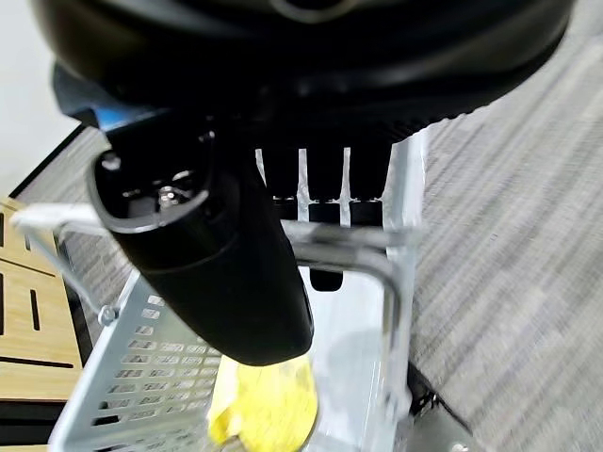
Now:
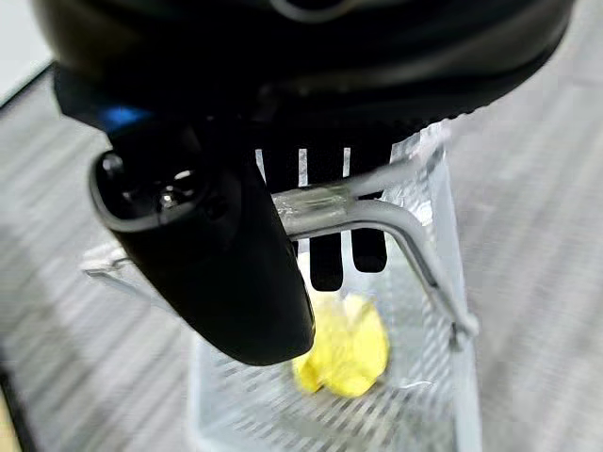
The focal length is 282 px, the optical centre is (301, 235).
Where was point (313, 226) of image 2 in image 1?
moved
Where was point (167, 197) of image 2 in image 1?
on the gripper
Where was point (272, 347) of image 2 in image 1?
on the gripper
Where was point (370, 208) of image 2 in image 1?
moved
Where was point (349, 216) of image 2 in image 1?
moved
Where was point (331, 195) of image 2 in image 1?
moved
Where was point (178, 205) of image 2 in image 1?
on the gripper
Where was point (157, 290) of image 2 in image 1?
on the gripper
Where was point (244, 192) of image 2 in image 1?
on the gripper
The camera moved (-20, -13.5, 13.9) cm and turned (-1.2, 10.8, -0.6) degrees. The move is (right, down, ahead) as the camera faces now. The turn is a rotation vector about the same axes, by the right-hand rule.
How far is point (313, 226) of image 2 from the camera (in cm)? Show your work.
Same point in image 1: it moved, so can't triangulate
Estimated depth ≈ 9.2 cm
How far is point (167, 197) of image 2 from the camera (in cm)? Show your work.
Same point in image 1: it moves with the camera, so can't triangulate
Estimated depth ≈ 5.8 cm
